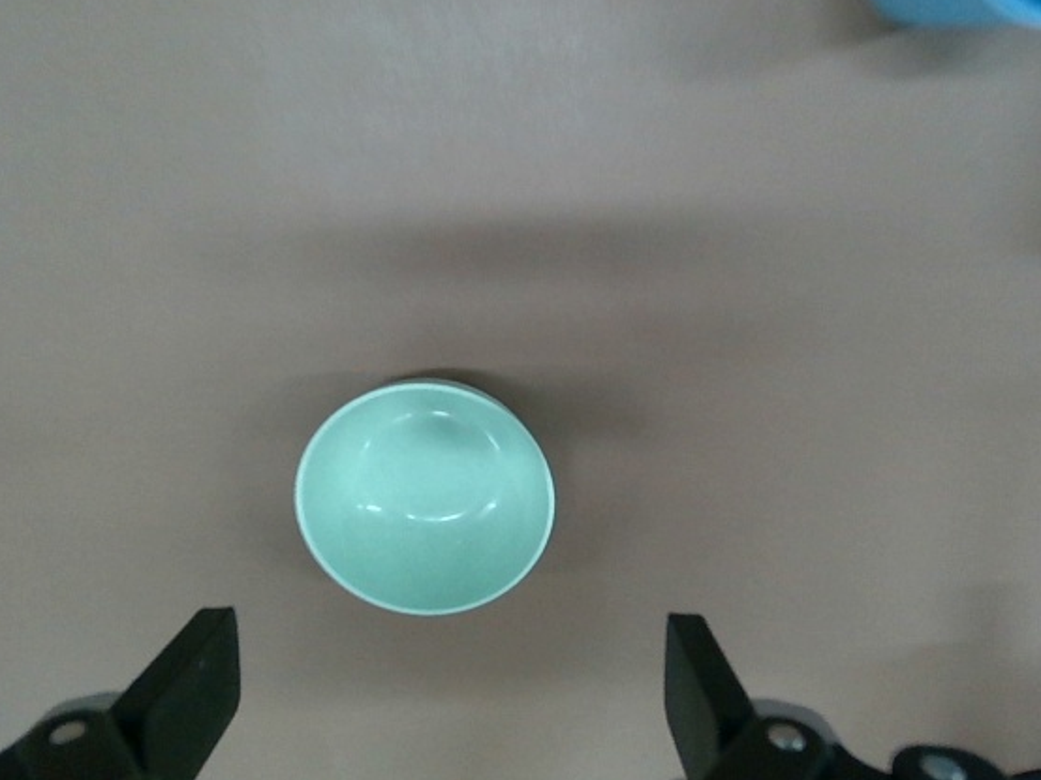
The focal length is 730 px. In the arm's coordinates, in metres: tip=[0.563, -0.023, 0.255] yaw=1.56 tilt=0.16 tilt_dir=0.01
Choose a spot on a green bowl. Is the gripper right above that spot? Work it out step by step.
Green bowl: pixel (427, 499)
Going straight down, the gripper lands at: (480, 347)
Offset right in the picture ≈ -0.032 m
Offset up in the picture ≈ -0.090 m
Picture right, in the arm's axes = (cos(yaw), sin(yaw)) = (cos(1.56), sin(1.56)) = (0.011, 1.000)
Picture up, in the arm's axes = (-sin(yaw), cos(yaw)) = (-1.000, 0.011)
Move = offset right × picture right + offset up × picture up = -0.032 × (0.011, 1.000) + (-0.090) × (-1.000, 0.011) = (0.090, -0.033) m
Target = tip + move = (0.563, -0.023) + (0.090, -0.033) = (0.653, -0.056) m
Length of the move = √(0.090² + (-0.033)²) = 0.096 m
Lined up (within 0.02 m)? 0.096 ≥ 0.02, so no
